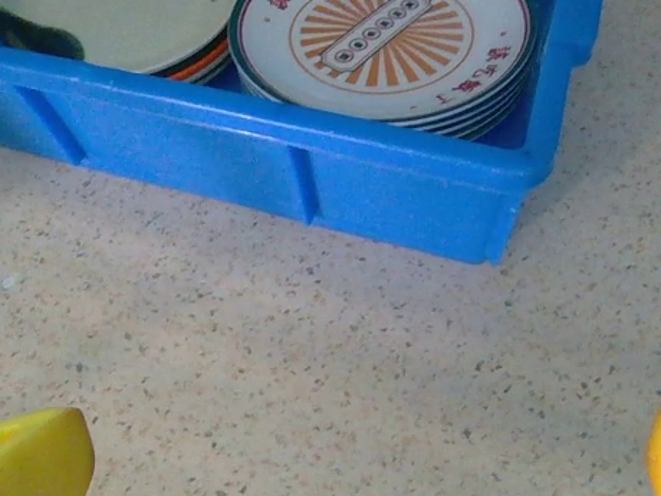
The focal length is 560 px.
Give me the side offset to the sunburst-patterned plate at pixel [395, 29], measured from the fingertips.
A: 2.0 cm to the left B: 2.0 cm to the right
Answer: B
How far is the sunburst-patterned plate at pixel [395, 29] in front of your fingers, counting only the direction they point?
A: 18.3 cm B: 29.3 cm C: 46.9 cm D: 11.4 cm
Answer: B
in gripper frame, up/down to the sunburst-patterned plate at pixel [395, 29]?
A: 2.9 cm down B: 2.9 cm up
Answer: B
